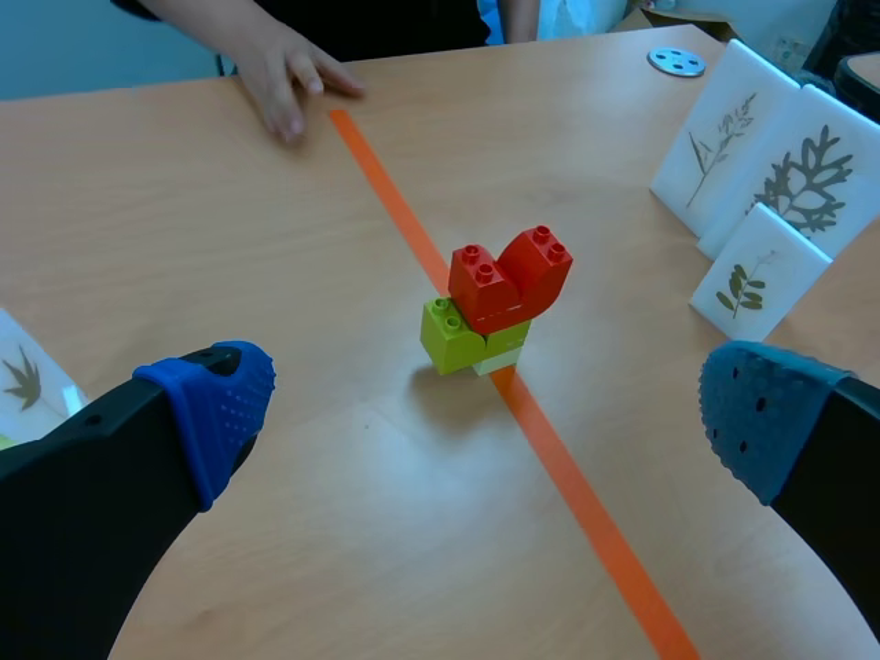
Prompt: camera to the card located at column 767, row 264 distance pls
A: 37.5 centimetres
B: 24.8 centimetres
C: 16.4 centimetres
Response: A

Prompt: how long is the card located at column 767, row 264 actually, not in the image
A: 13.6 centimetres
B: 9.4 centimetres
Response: B

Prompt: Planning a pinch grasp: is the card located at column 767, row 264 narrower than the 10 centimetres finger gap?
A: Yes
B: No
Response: A

